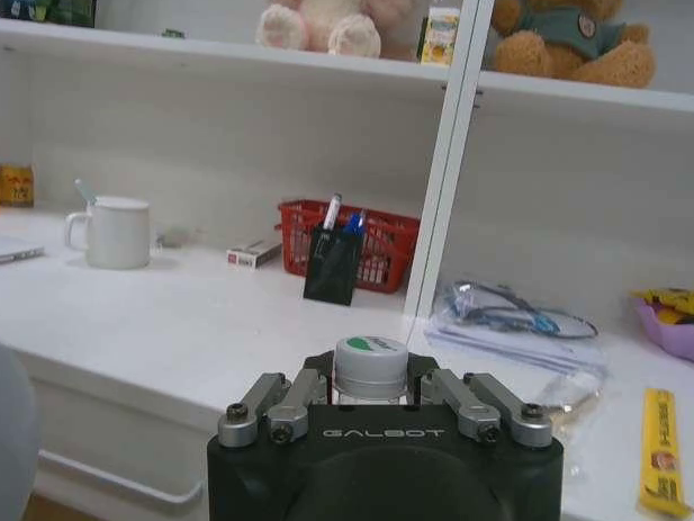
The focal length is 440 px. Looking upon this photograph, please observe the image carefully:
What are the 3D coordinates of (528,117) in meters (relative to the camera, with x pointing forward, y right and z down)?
(0.775, 0.319, -0.252)

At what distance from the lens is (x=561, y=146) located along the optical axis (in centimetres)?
77.5

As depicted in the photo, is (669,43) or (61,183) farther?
(61,183)

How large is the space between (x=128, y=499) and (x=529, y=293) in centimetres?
71.6

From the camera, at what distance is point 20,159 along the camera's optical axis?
1032 millimetres

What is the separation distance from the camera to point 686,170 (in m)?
0.734

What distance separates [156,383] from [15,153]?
95.3cm

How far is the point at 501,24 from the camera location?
0.674m

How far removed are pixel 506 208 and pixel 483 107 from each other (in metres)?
0.191

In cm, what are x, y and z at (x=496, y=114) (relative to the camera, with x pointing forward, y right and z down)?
(79.0, 26.8, -26.2)

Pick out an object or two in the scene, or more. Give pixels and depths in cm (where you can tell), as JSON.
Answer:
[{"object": "blue-capped marker", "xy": [353, 222], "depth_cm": 62.7}, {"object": "white-and-green cap", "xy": [370, 360]}]

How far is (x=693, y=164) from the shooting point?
73.0cm

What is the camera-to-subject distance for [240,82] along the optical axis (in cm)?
89.3

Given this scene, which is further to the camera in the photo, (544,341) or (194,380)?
(544,341)

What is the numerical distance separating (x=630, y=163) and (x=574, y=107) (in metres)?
0.223

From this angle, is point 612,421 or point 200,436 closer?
point 200,436

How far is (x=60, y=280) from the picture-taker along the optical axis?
0.576 metres

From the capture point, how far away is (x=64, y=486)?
384 millimetres
